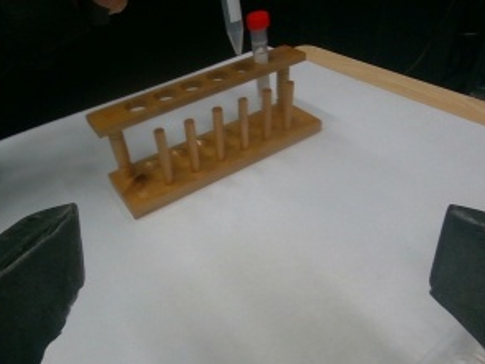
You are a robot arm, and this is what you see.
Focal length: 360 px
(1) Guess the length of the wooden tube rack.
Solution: 19.6cm.
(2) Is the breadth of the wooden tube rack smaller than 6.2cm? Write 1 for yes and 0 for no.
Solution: 0
